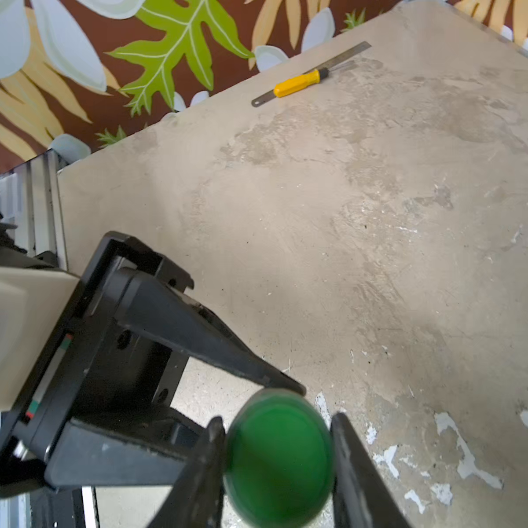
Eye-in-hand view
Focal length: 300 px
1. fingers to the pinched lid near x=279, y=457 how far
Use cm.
about 1.1 centimeters
